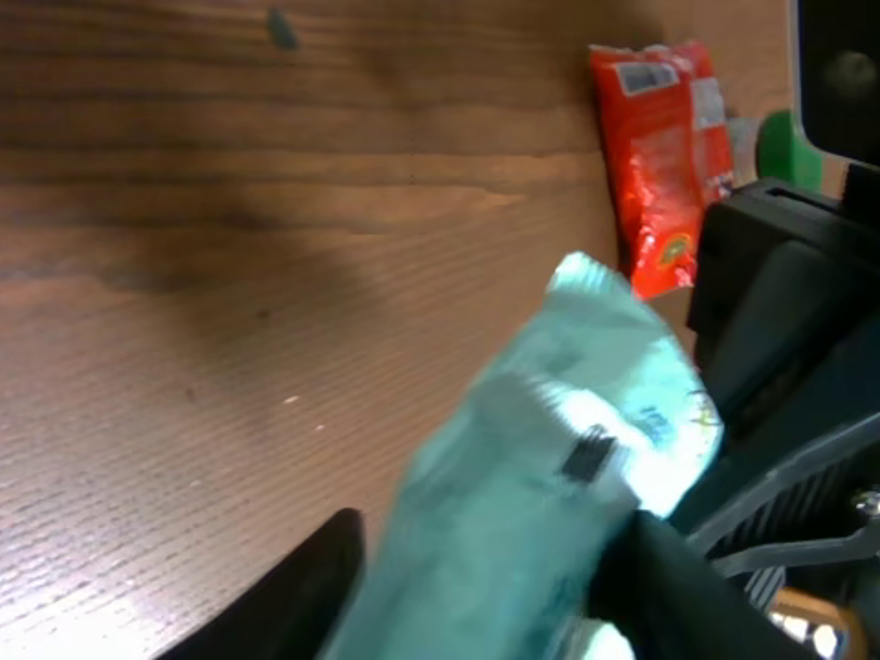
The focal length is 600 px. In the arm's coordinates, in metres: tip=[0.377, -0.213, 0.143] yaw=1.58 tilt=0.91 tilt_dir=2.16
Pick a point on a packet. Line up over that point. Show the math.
Packet: pixel (538, 457)
Where the gripper would land: (154, 426)
Offset right in the image ≈ -0.006 m, ignoring height (the point only appears right of the landing spot because of the viewpoint)
Offset up in the image ≈ 0.017 m, ignoring height (the point only appears below the landing spot because of the viewpoint)
Image right, in the arm's axes = (cos(yaw), sin(yaw)) = (cos(1.58), sin(1.58)) = (-0.009, 1.000)
Image up, in the arm's axes = (-sin(yaw), cos(yaw)) = (-1.000, -0.009)
Move = offset right · image right + offset up · image up = -0.006 · (-0.009, 1.000) + 0.017 · (-1.000, -0.009) = (-0.017, -0.006) m
Goal = tip + move = (0.377, -0.213) + (-0.017, -0.006) = (0.360, -0.219) m
Length of the move = √((-0.017)² + (-0.006)²) = 0.018 m
Lined up before the move (within 0.02 m)? 0.018 < 0.02, so yes
